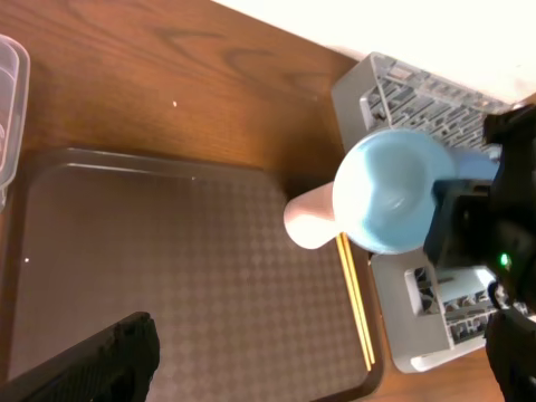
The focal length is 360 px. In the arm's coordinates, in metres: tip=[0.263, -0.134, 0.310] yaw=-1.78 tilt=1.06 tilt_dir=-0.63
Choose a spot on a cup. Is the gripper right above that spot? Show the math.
Cup: at (375, 206)
Going straight down, the gripper lands at: (109, 365)
Error right in the picture ≈ 0.159 m
Error up in the picture ≈ 0.135 m
Picture right, in the arm's axes = (cos(yaw), sin(yaw)) = (cos(-1.78), sin(-1.78)) = (-0.208, -0.978)
Picture up, in the arm's axes = (-sin(yaw), cos(yaw)) = (0.978, -0.208)
Move = error right × picture right + error up × picture up = 0.159 × (-0.208, -0.978) + 0.135 × (0.978, -0.208) = (0.099, -0.184) m
Target = tip + move = (0.263, -0.134) + (0.099, -0.184) = (0.362, -0.318) m
Length of the move = √(0.099² + (-0.184)²) = 0.209 m
Lined up (within 0.02 m)? 0.209 ≥ 0.02, so no
